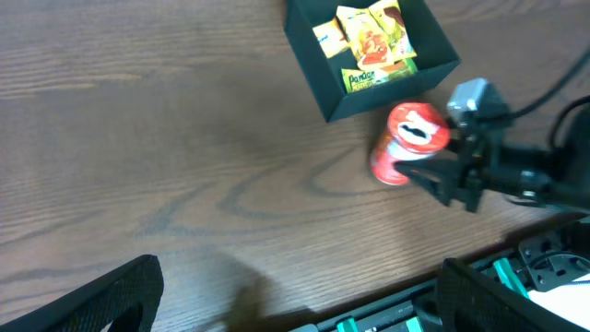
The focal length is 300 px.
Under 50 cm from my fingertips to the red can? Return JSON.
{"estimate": true}
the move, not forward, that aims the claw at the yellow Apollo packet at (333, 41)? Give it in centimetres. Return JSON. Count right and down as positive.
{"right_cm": 5.6, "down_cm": -4.1}
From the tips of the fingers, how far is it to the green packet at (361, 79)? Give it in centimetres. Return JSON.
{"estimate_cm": 41.1}
